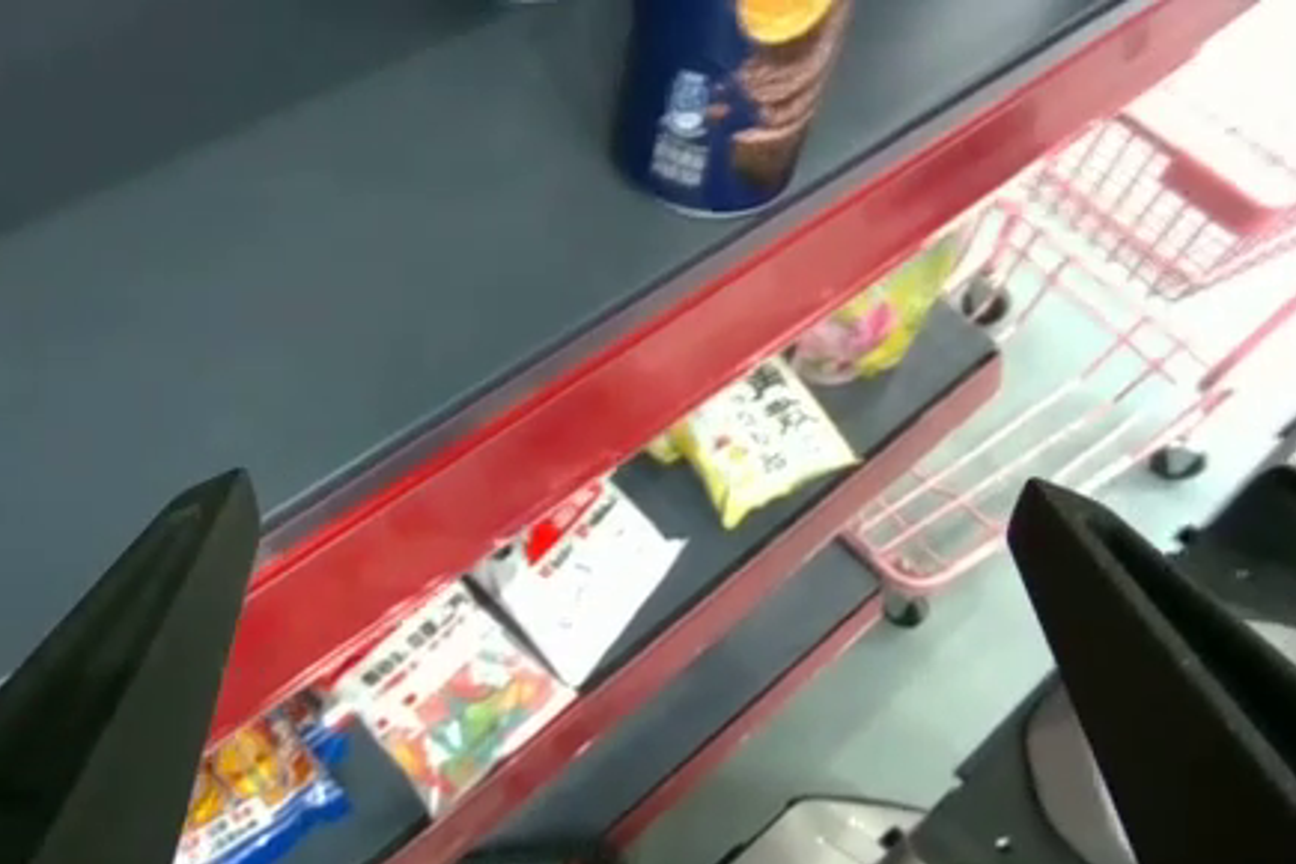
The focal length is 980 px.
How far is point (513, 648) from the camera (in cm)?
66.3
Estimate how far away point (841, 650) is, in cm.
126.2
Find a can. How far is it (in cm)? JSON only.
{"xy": [731, 58], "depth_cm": 27.4}
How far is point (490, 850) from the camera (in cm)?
101.0
